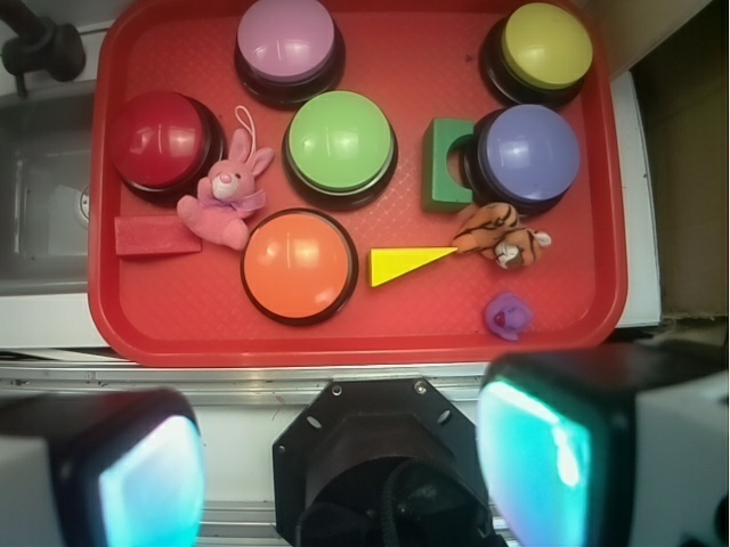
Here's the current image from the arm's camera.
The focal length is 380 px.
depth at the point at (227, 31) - 28.8 cm
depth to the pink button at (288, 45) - 25.4 cm
